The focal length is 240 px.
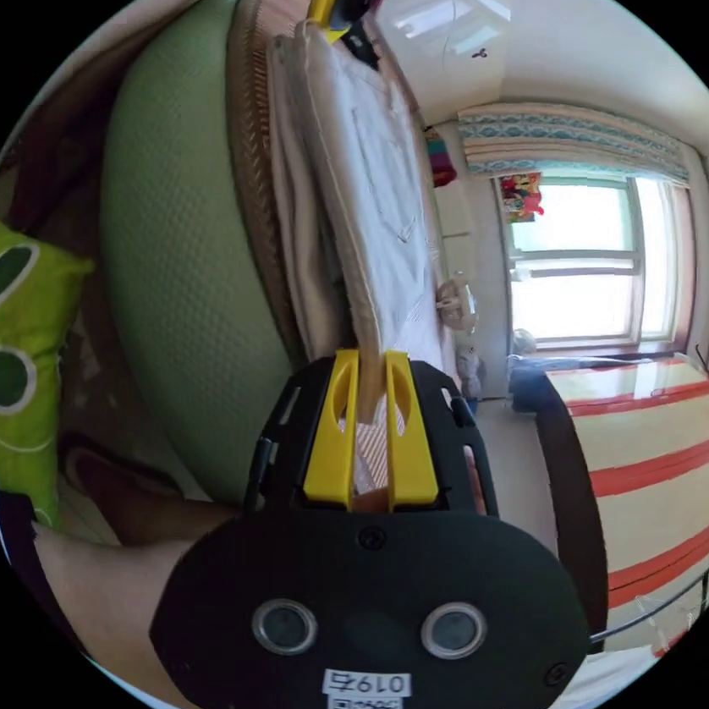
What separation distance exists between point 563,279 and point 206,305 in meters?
3.073

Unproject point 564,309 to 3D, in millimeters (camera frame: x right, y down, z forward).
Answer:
(2420, -538, 2047)

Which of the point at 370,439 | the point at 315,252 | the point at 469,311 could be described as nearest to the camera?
the point at 315,252

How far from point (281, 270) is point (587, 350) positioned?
3.361 metres

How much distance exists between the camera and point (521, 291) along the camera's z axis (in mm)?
2166

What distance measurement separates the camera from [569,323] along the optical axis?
6.865ft

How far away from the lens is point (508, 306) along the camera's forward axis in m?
2.084

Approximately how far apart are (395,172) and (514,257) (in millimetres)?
2355

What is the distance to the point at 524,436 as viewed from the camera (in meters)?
1.928

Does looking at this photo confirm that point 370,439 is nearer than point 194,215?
No

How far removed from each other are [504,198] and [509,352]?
63.50 inches

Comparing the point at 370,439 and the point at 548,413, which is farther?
the point at 548,413

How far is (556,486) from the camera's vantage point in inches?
47.72

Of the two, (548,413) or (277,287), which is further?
(548,413)

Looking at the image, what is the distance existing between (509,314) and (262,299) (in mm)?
2551

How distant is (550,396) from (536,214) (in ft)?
5.987

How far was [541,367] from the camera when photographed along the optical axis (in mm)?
1856

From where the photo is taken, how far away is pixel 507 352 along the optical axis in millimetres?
2275

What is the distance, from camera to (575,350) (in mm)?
2075

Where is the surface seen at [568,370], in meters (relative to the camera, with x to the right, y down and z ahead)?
(2.007, 0.153, 1.671)

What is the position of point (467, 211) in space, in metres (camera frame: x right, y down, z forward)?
(1.039, -1.354, 1.847)

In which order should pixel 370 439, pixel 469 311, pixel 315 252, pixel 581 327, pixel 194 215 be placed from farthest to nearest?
pixel 581 327, pixel 469 311, pixel 370 439, pixel 315 252, pixel 194 215

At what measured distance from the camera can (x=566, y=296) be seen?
197.6 cm
